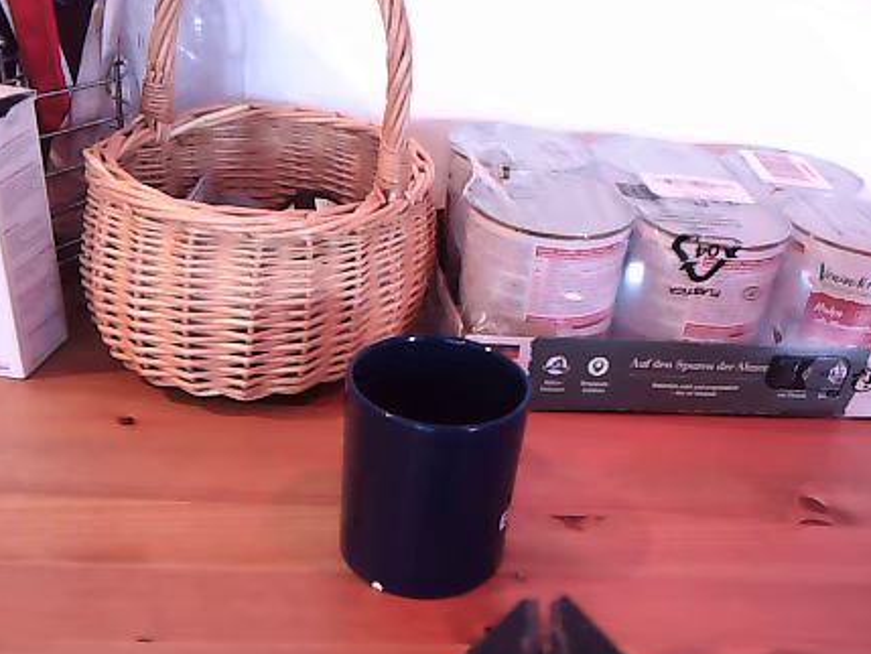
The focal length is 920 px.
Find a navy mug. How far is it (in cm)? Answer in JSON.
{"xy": [435, 462], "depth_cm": 38.2}
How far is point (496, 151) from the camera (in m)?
0.603
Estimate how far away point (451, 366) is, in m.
0.445
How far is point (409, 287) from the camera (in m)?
0.567
